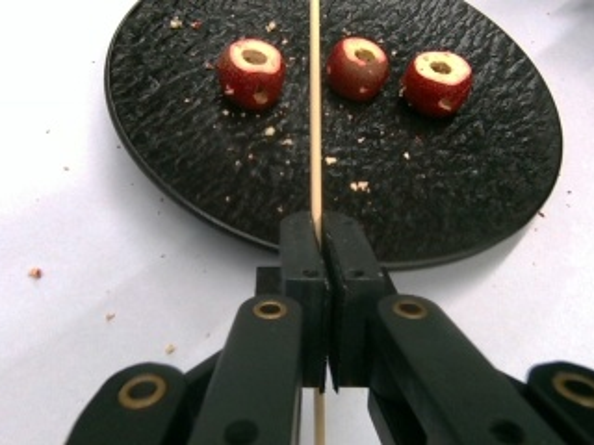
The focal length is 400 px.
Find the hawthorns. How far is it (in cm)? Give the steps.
Position in the image: (253, 73)
Edges: (251, 39), (251, 110)
Apparent size = 110 − 39 = 71 px
True size ≈ 3.1 cm
Depth = focal length × true size ÷ apparent size = 400 × 3.1 ÷ 71 = 17.5 cm
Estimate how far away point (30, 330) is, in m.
0.133
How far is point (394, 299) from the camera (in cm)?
7.2
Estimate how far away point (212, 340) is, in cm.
13.8
